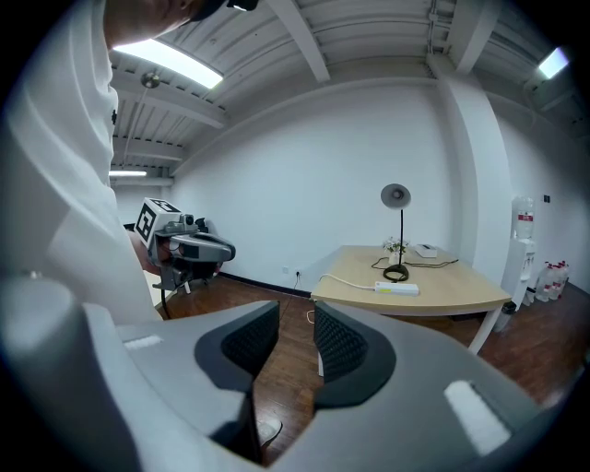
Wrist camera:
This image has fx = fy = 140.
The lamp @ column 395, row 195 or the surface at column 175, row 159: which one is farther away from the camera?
the surface at column 175, row 159
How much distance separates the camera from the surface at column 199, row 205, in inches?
Estimated at 98.1in.
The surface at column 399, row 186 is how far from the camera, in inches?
Looks like 20.9in.
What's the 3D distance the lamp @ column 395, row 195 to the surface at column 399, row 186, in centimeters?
Somewhere around 5.2cm.
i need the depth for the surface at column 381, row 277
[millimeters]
It's about 660mm away.
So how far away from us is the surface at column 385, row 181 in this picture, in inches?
It's about 44.1in away.
